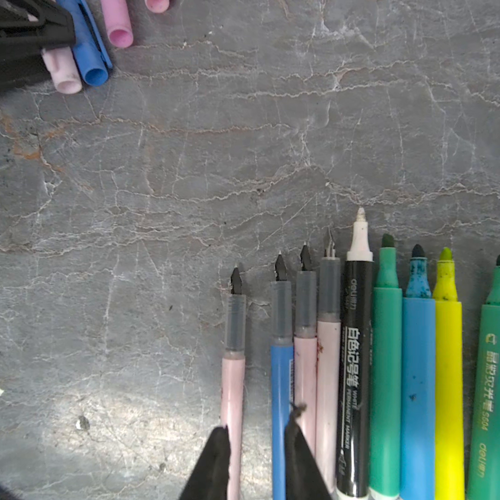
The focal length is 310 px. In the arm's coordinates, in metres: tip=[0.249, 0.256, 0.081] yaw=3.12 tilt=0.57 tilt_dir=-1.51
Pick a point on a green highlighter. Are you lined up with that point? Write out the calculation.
Green highlighter: at (494, 388)
Going straight down, the gripper lands at: (257, 383)
Error right in the picture ≈ 0.116 m
Error up in the picture ≈ 0.002 m
Picture right, in the arm's axes = (cos(yaw), sin(yaw)) = (cos(3.12), sin(3.12)) = (-1.000, 0.022)
Picture up, in the arm's axes = (-sin(yaw), cos(yaw)) = (-0.022, -1.000)
Move = error right × picture right + error up × picture up = 0.116 × (-1.000, 0.022) + 0.002 × (-0.022, -1.000) = (-0.116, 0.001) m
New position = tip + move = (0.249, 0.256) + (-0.116, 0.001) = (0.133, 0.257) m
Distance to move = √((-0.116)² + 0.001²) = 0.116 m
Lined up (within 0.02 m)? 0.116 ≥ 0.02, so no
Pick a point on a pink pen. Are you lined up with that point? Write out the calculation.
Pink pen: at (235, 330)
Going straight down, the gripper lands at: (257, 383)
Error right in the picture ≈ -0.012 m
Error up in the picture ≈ 0.027 m
Picture right, in the arm's axes = (cos(yaw), sin(yaw)) = (cos(3.12), sin(3.12)) = (-1.000, 0.022)
Picture up, in the arm's axes = (-sin(yaw), cos(yaw)) = (-0.022, -1.000)
Move = error right × picture right + error up × picture up = -0.012 × (-1.000, 0.022) + 0.027 × (-0.022, -1.000) = (0.011, -0.027) m
New position = tip + move = (0.249, 0.256) + (0.011, -0.027) = (0.260, 0.229) m
Distance to move = √(0.011² + (-0.027)²) = 0.029 m
Lined up (within 0.02 m)? 0.029 ≥ 0.02, so no
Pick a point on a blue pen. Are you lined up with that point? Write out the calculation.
Blue pen: at (416, 371)
Going straight down, the gripper lands at: (257, 383)
Error right in the picture ≈ 0.078 m
Error up in the picture ≈ 0.010 m
Picture right, in the arm's axes = (cos(yaw), sin(yaw)) = (cos(3.12), sin(3.12)) = (-1.000, 0.022)
Picture up, in the arm's axes = (-sin(yaw), cos(yaw)) = (-0.022, -1.000)
Move = error right × picture right + error up × picture up = 0.078 × (-1.000, 0.022) + 0.010 × (-0.022, -1.000) = (-0.078, -0.008) m
New position = tip + move = (0.249, 0.256) + (-0.078, -0.008) = (0.171, 0.248) m
Distance to move = √((-0.078)² + (-0.008)²) = 0.078 m
Lined up (within 0.02 m)? 0.078 ≥ 0.02, so no
